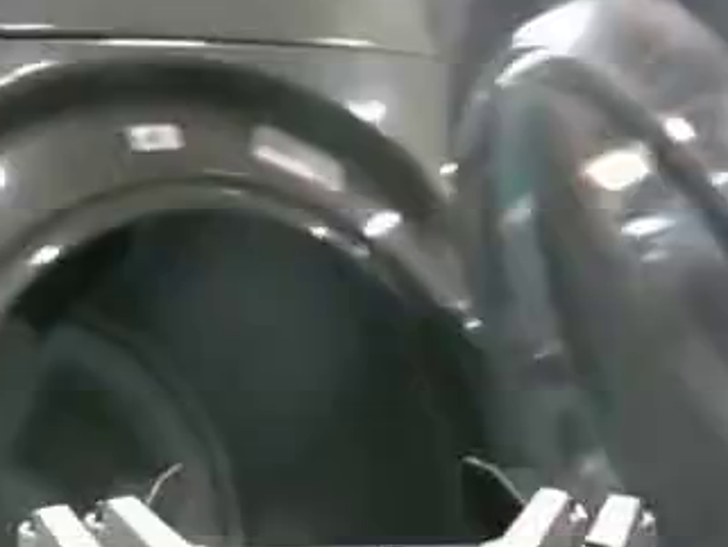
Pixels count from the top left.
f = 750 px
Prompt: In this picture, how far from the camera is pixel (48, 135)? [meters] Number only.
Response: 0.419

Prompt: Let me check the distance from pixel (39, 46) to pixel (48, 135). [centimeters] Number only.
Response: 5.5

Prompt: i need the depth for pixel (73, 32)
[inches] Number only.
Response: 17.6

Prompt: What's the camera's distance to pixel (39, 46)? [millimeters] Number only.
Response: 428

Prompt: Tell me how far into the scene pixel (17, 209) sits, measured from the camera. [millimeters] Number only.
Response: 394

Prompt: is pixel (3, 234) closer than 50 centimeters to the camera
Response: Yes.

